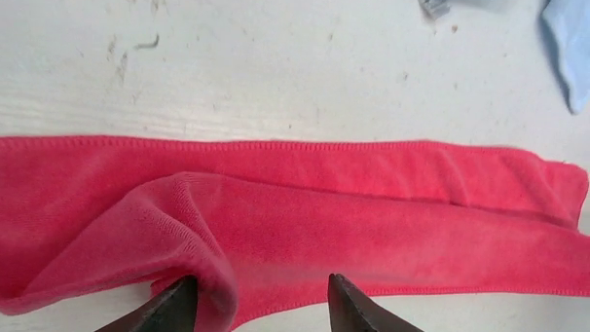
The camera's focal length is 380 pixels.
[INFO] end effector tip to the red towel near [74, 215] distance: 5 inches
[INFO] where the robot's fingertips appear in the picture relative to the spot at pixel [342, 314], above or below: above
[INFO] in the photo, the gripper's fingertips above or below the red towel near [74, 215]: below
